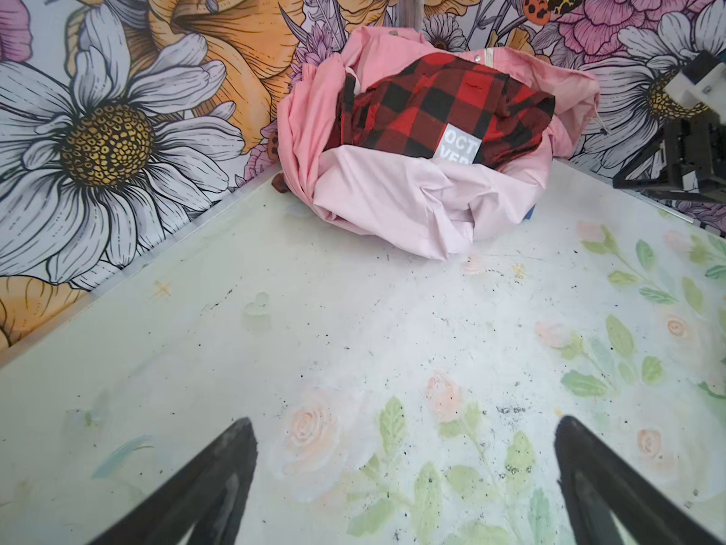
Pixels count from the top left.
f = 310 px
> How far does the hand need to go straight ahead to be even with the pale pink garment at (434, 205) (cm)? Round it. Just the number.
31
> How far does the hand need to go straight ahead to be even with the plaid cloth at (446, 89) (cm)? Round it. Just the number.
39
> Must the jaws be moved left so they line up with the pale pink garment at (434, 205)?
no
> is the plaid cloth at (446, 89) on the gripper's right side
yes
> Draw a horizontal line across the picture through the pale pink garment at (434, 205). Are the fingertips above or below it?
below
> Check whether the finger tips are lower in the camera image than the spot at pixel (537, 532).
no
